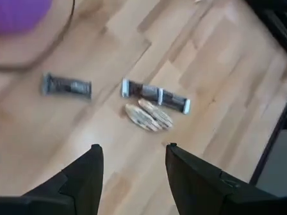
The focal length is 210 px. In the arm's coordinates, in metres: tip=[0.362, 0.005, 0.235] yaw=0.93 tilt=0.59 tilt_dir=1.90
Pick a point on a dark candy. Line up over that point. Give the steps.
Dark candy: pixel (66, 86)
Where the gripper would land: (70, 147)
Gap right in the image: about -0.010 m
Gap up in the image: about 0.095 m
Image right, in the arm's axes = (cos(yaw), sin(yaw)) = (cos(0.93), sin(0.93)) = (0.598, 0.802)
Image up, in the arm's axes = (-sin(yaw), cos(yaw)) = (-0.802, 0.598)
Move = gap right * image right + gap up * image up = -0.010 * (0.598, 0.802) + 0.095 * (-0.802, 0.598) = (-0.082, 0.049) m
Goal = tip + move = (0.362, 0.005) + (-0.082, 0.049) = (0.280, 0.054) m
Distance to move = sqrt((-0.082)^2 + 0.049^2) = 0.096 m
Lined up before the move (within 0.02 m)? 0.096 >= 0.02, so no
